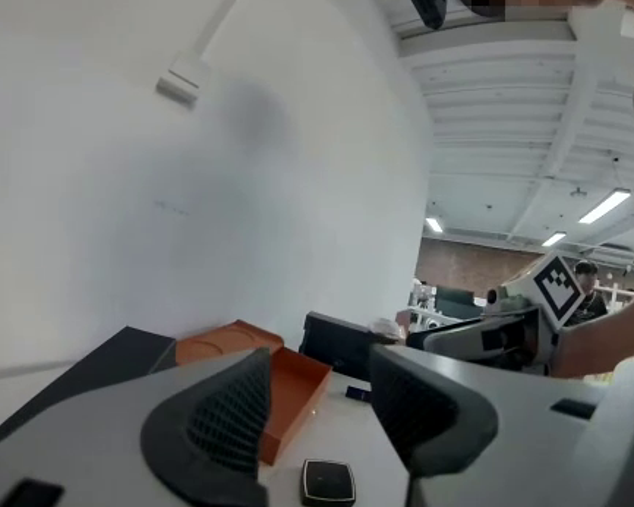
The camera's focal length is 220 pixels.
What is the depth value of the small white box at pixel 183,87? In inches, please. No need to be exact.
12

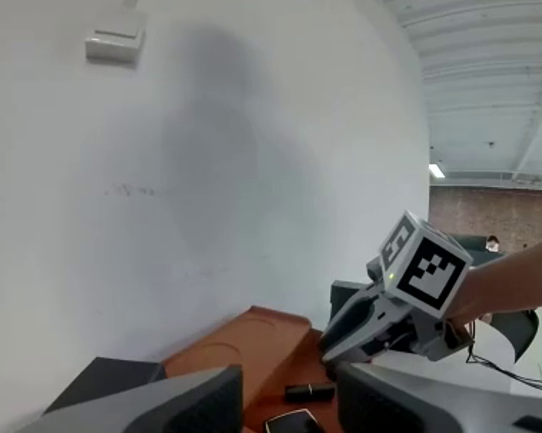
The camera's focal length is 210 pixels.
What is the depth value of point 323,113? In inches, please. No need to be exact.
24

